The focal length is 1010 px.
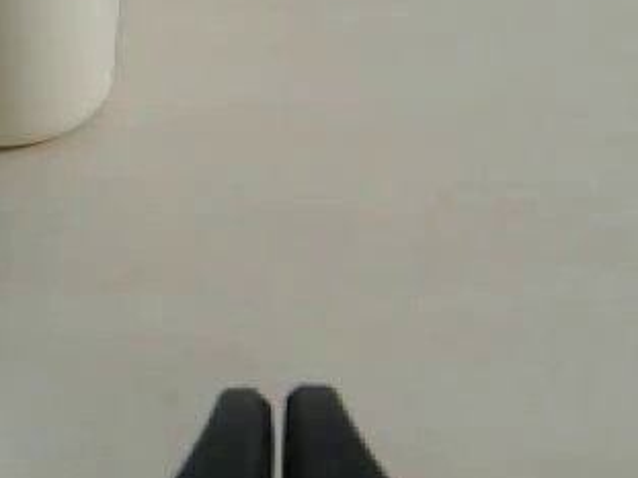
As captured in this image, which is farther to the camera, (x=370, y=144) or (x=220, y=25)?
(x=220, y=25)

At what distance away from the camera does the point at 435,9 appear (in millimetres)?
587

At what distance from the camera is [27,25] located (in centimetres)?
41.7

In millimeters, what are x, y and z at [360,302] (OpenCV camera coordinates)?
(16, 24, 388)

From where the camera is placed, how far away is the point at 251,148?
1.539ft

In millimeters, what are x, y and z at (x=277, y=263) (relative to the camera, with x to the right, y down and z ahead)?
(-16, 10, 405)

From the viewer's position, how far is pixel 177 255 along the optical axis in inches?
16.04

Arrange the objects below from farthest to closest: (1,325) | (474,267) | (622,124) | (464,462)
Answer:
(622,124) → (474,267) → (1,325) → (464,462)

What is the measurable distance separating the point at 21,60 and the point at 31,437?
17.2 centimetres

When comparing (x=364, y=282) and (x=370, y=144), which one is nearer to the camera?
(x=364, y=282)

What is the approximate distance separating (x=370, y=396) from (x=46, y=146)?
0.678 ft

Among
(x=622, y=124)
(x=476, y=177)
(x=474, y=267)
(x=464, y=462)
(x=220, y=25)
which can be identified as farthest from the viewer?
(x=220, y=25)

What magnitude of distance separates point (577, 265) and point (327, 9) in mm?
247

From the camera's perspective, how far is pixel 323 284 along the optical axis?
396 millimetres

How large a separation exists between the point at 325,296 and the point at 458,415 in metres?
0.073

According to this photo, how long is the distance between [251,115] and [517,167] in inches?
5.11

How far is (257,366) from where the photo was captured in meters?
0.361

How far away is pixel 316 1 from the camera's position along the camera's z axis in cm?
59.1

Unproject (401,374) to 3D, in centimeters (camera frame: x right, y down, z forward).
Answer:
(2.9, 4.8, 36.1)

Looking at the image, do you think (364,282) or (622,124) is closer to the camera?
(364,282)

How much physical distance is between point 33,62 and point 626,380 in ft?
0.888

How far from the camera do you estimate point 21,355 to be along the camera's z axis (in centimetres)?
36.2

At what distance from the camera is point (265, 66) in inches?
20.82
